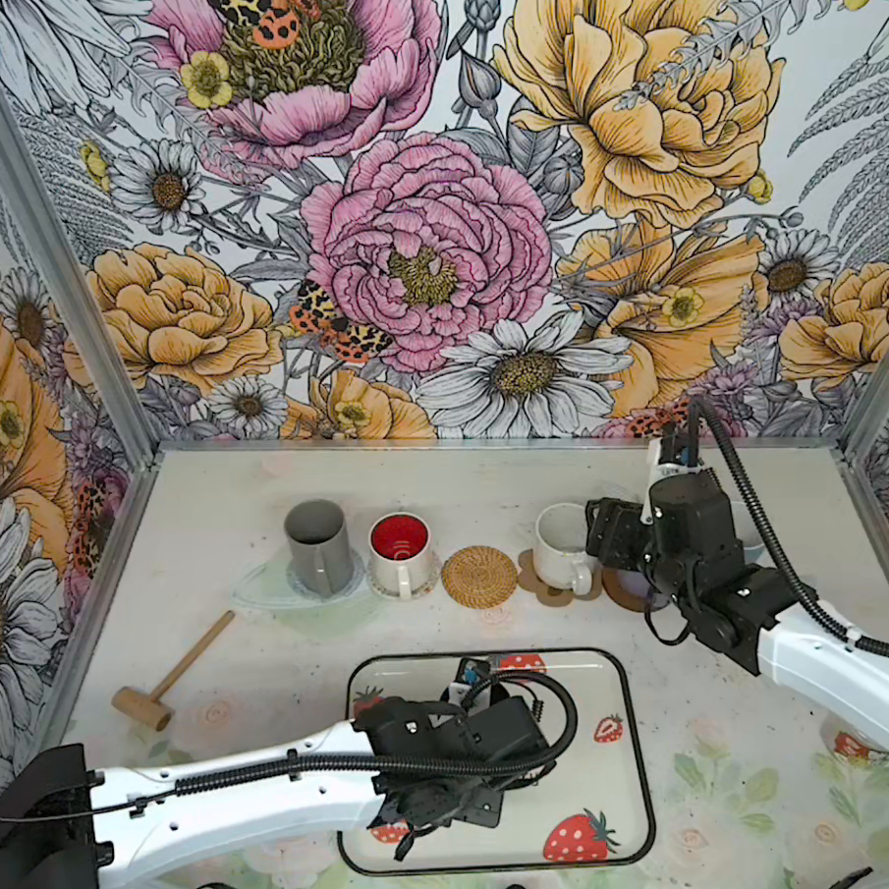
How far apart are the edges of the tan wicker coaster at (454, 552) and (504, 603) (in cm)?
10.9
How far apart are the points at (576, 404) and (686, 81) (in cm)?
49.6
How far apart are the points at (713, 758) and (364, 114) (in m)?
0.88
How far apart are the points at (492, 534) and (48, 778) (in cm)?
77.3
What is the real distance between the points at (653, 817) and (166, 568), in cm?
74.3
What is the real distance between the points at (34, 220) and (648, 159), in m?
0.78
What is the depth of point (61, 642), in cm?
103.9
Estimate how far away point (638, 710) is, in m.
0.94
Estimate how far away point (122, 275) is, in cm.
104.8
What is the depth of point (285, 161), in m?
0.93
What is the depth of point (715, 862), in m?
0.83
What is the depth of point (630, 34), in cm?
83.7
